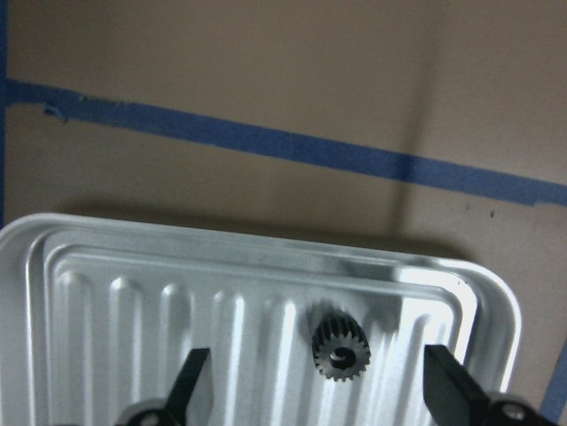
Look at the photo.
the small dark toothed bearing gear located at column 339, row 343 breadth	21 mm.
